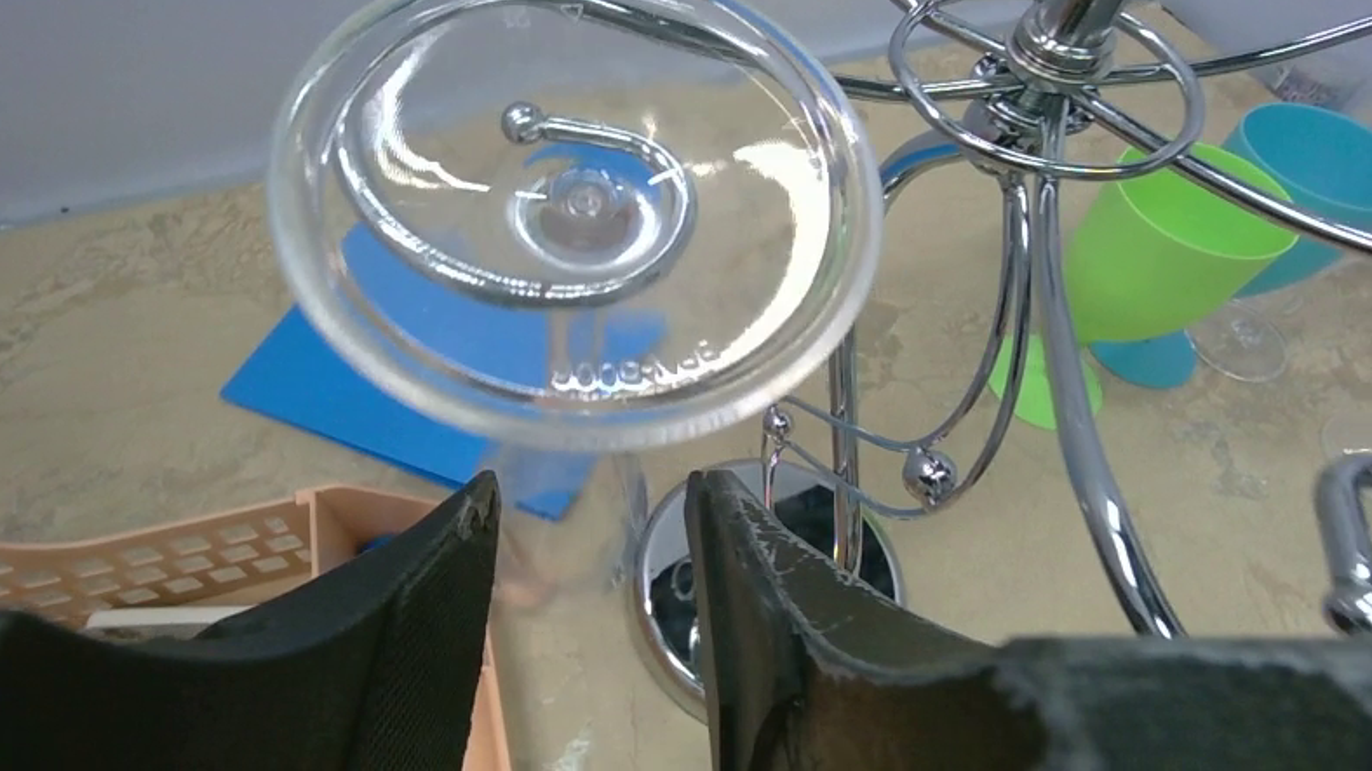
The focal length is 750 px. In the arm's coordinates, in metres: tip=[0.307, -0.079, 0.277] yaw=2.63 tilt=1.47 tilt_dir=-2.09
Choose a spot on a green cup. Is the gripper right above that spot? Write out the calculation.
Green cup: at (1144, 249)
Where the gripper would land: (610, 739)
Offset right in the image ≈ 0.249 m
Offset up in the image ≈ 0.186 m
Image right, in the arm's axes = (cos(yaw), sin(yaw)) = (cos(2.63), sin(2.63)) = (-0.872, 0.490)
Image up, in the arm's axes = (-sin(yaw), cos(yaw)) = (-0.490, -0.872)
Move = offset right × image right + offset up × image up = 0.249 × (-0.872, 0.490) + 0.186 × (-0.490, -0.872) = (-0.308, -0.040) m
Goal = tip + move = (0.307, -0.079) + (-0.308, -0.040) = (-0.001, -0.119) m
Length of the move = √((-0.308)² + (-0.040)²) = 0.311 m
Lined up (within 0.02 m)? 0.311 ≥ 0.02, so no
